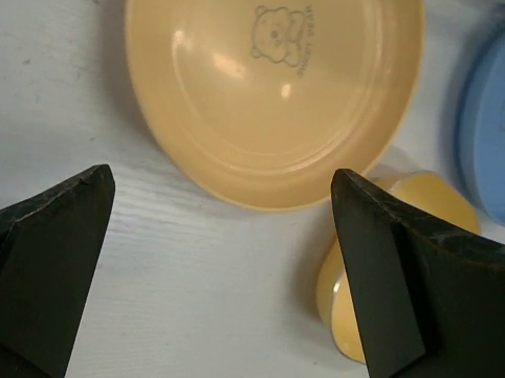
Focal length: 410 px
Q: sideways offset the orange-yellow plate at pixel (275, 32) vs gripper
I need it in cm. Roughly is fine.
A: right 3
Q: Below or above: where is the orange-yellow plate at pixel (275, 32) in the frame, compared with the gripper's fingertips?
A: above
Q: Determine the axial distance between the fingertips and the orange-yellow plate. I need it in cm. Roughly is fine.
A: 12
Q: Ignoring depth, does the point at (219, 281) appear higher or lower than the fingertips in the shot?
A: lower
